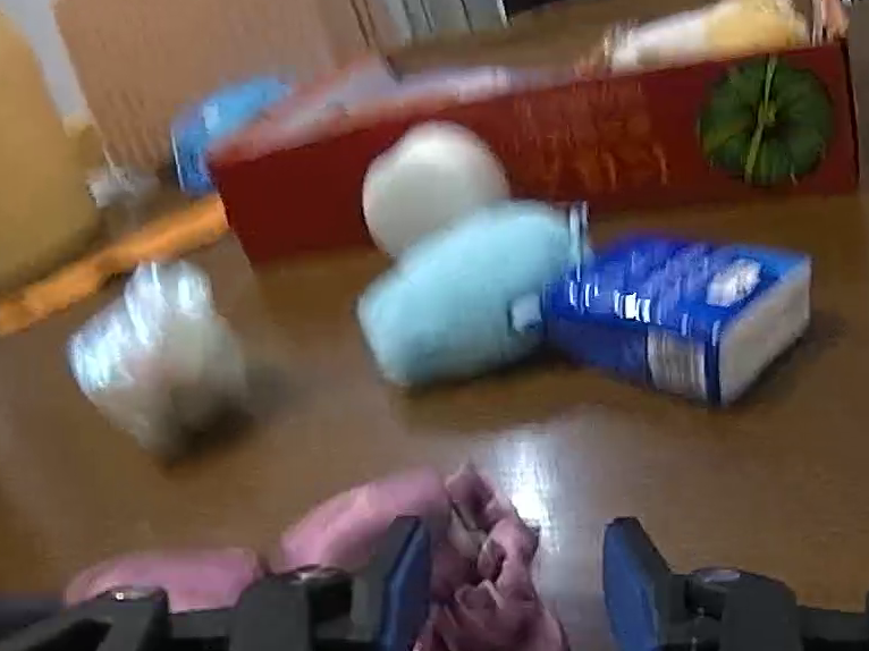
Relative to the red cardboard box at <762, 126>, is the camera's pointing error a leftward one?
(A) no
(B) yes
Answer: (B) yes
Suppose two grippers wait at opposite side edges of the image. Which one, left or right, has the longer reach to the red cardboard box at <762, 126>?
(A) right
(B) left
Answer: (B) left
